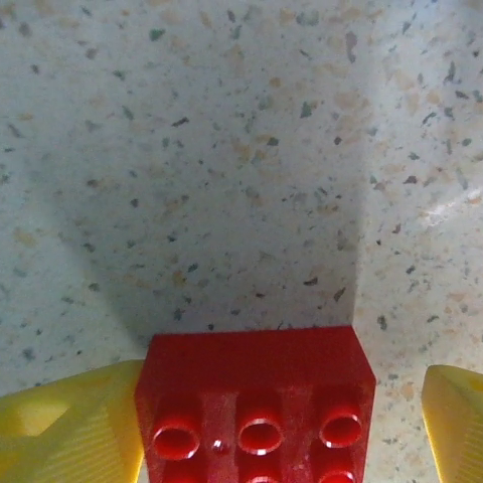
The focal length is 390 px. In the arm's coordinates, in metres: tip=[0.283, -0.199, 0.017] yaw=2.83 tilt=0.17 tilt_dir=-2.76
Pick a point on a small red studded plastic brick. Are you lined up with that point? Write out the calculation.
Small red studded plastic brick: pixel (268, 407)
Where the gripper would land: (288, 384)
Offset right in the image ≈ -0.006 m
Offset up in the image ≈ 0.009 m (as if seen from straight overhead; perspective puts the point's pixel below the landing spot)
Image right, in the arm's axes = (cos(yaw), sin(yaw)) = (cos(2.83), sin(2.83)) = (-0.952, 0.307)
Image up, in the arm's axes = (-sin(yaw), cos(yaw)) = (-0.307, -0.952)
Move = offset right × image right + offset up × image up = -0.006 × (-0.952, 0.307) + 0.009 × (-0.307, -0.952) = (0.003, -0.010) m
Target = tip + move = (0.283, -0.199) + (0.003, -0.010) = (0.286, -0.209) m
Distance to move = √(0.003² + (-0.010)²) = 0.010 m
Lined up (within 0.02 m)? 0.010 < 0.02, so yes
